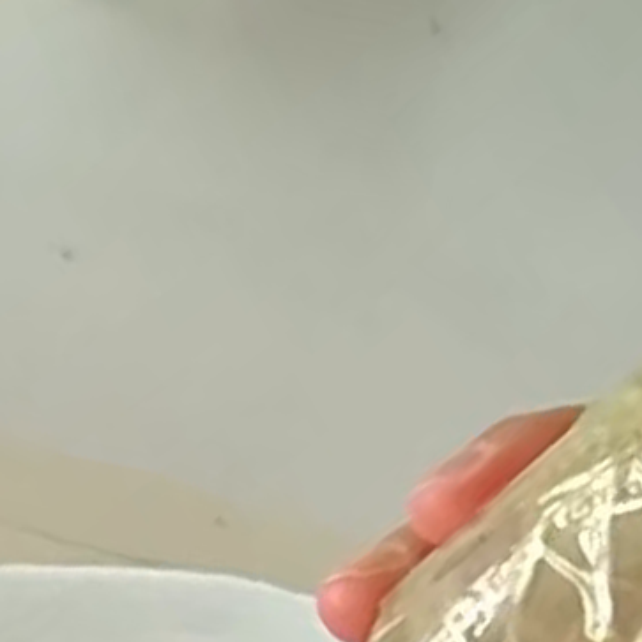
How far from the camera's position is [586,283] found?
631mm

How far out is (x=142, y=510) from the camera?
21.83 inches

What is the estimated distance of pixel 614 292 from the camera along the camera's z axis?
629 millimetres

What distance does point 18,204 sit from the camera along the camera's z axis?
663mm

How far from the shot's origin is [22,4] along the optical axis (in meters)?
0.766

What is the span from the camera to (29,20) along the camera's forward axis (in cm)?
75.1

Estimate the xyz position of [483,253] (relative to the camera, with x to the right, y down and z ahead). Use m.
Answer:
(0.073, -0.030, 0.626)

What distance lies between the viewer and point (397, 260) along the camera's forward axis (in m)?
0.629

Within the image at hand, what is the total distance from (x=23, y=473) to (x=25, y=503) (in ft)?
0.049

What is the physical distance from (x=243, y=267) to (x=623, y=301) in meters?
0.172

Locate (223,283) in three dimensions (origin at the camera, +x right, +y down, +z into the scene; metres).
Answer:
(-0.043, -0.017, 0.636)

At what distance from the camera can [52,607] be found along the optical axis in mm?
263

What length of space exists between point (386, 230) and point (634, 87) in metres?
0.143

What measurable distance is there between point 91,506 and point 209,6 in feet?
1.052

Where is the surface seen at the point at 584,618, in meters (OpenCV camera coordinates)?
(0.030, 0.034, 0.160)

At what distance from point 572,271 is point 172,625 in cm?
39.1

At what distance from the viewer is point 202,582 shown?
296mm
